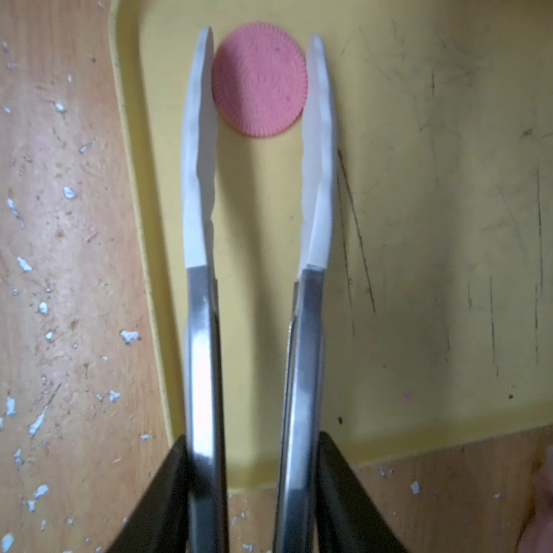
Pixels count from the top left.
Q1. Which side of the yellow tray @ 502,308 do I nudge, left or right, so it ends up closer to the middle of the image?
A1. right

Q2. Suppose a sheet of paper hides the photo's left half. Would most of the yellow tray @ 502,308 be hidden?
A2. no

